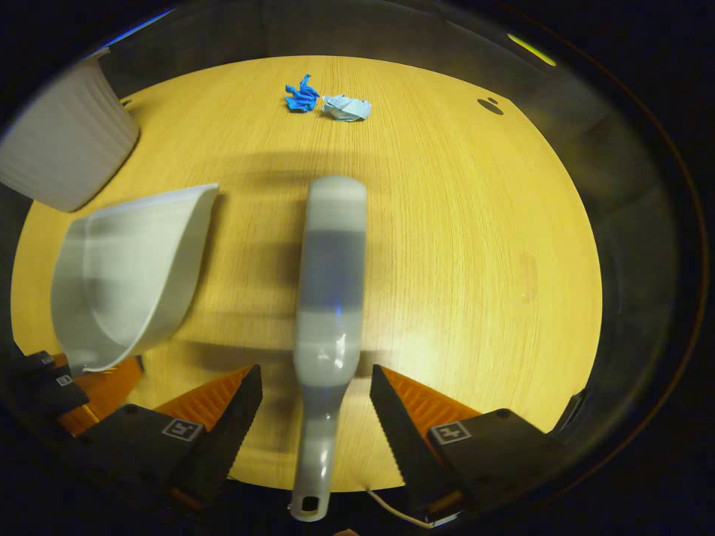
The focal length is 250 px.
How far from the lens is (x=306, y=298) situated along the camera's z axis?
0.402 feet

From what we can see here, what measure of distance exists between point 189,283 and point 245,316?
0.051 metres

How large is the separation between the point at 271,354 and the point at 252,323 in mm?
31

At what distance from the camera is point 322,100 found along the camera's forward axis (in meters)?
0.224

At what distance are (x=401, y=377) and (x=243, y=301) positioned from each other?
12.9cm

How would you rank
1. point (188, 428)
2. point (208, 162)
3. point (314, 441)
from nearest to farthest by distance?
point (188, 428), point (314, 441), point (208, 162)

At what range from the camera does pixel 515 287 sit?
0.675ft

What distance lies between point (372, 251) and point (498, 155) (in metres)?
0.259

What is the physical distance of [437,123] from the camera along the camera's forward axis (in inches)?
9.68

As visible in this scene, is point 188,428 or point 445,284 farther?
point 445,284

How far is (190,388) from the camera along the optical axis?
5.41 inches

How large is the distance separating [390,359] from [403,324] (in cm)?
3.2

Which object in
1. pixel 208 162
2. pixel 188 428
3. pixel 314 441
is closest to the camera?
pixel 188 428

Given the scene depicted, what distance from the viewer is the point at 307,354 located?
11.3 cm

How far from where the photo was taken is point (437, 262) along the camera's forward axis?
19.6 cm

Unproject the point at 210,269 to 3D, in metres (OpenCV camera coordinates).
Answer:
(-0.117, 0.001, 0.164)

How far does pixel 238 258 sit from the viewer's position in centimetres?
17.0

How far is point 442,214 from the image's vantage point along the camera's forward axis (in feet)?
0.684

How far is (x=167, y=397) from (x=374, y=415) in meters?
0.184

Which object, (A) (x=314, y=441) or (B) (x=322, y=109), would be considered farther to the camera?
(B) (x=322, y=109)

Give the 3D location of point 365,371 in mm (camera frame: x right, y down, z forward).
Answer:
(9, 90, 167)

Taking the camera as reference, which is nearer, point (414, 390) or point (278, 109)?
point (414, 390)

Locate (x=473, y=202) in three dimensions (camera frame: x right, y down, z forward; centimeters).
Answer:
(12.4, -7.6, 22.0)
